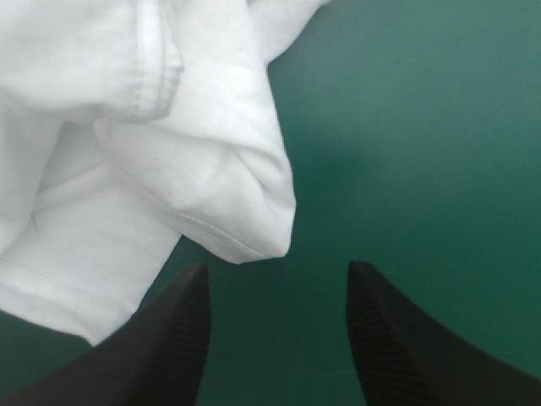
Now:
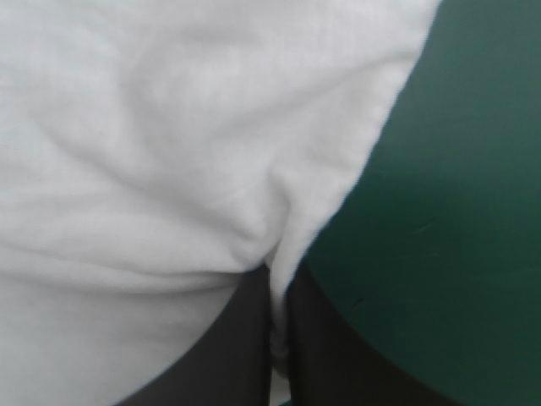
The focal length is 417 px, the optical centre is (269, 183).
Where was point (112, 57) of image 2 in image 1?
out of view
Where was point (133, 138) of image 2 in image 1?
out of view
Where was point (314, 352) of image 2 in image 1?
on the gripper
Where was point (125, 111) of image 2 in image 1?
out of view
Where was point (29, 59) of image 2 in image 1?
out of view
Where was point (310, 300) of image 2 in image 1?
on the gripper
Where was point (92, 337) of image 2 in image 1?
out of view
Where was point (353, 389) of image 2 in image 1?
on the gripper
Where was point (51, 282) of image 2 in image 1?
out of view
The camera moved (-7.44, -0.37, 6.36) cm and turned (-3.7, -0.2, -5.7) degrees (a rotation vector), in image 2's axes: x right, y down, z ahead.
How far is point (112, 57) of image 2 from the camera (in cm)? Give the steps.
Match in image 1: out of view, so can't triangulate
Depth ≈ 10.1 cm
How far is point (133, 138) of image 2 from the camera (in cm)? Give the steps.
Match in image 1: out of view, so can't triangulate
Depth ≈ 10.4 cm
